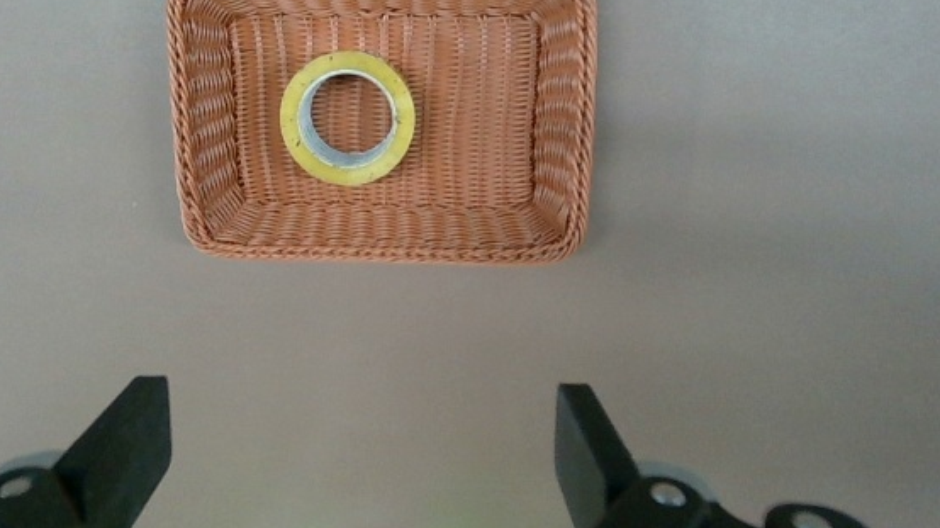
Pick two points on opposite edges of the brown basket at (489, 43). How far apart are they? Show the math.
Real span ~ 34.5 cm
Edges: (174, 110), (593, 115)
Span in the image = sqrt((593 - 174)**2 + (115 - 110)**2) = 419 px
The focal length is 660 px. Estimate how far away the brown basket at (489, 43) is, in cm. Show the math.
Distance = focal length * real span / span in the image = 660 * 34.5 / 419 = 54.3 cm
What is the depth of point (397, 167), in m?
0.61
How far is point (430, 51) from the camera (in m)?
0.58
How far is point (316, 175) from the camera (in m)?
0.56
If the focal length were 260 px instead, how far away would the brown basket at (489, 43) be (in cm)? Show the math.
Distance = focal length * real span / span in the image = 260 * 34.5 / 419 = 21.4 cm
